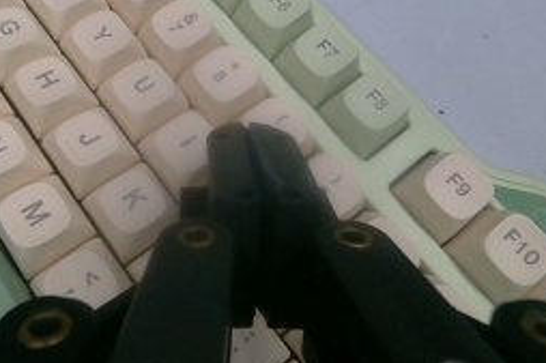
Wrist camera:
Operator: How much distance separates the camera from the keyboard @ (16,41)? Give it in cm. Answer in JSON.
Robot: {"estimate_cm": 11.8}
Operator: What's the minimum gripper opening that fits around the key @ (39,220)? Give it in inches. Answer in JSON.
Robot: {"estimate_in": 0.7}
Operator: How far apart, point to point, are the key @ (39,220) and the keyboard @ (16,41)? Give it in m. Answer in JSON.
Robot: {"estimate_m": 0.048}
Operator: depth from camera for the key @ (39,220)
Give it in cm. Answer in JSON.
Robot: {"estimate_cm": 10.0}
